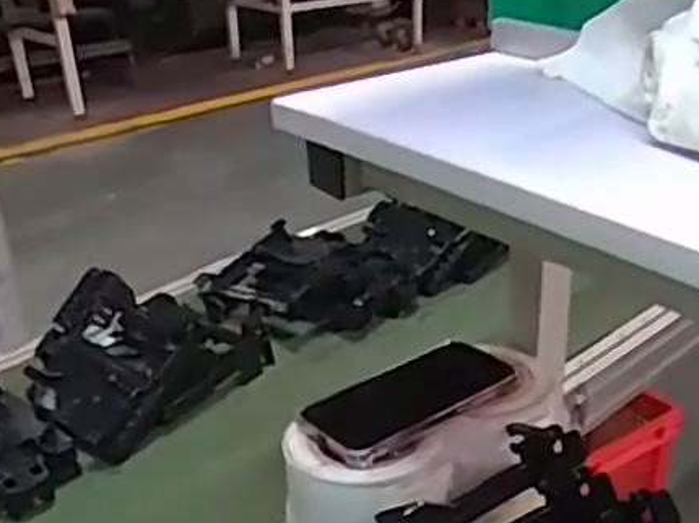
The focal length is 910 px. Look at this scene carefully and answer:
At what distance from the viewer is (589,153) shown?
0.56 m

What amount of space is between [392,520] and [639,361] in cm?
64.0

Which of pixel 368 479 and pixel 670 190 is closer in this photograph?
pixel 670 190

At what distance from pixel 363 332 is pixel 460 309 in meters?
0.14

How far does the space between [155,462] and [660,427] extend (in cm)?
93.6

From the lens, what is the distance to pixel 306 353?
1.12 metres

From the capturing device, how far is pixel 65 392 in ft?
3.18

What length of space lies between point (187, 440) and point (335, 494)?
385 millimetres

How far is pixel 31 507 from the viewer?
88.7 centimetres

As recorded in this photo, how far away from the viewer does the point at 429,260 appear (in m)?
1.24

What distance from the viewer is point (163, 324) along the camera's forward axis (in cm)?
107.9

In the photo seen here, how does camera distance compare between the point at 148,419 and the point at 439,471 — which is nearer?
the point at 439,471

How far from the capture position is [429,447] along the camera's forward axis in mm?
641

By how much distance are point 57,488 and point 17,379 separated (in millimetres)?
213

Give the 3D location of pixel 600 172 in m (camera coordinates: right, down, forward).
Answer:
(0.158, -0.055, 0.565)

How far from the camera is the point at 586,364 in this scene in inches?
41.58

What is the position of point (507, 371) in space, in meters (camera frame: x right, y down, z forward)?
(0.126, 0.087, 0.711)

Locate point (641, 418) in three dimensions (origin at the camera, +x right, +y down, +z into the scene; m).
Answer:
(0.503, 0.270, 1.515)

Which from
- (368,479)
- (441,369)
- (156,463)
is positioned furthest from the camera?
(156,463)

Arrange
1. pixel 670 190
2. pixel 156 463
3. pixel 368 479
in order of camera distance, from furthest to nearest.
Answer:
1. pixel 156 463
2. pixel 368 479
3. pixel 670 190

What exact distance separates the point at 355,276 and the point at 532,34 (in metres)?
0.51

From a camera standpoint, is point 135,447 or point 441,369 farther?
point 135,447

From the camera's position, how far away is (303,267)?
3.904ft
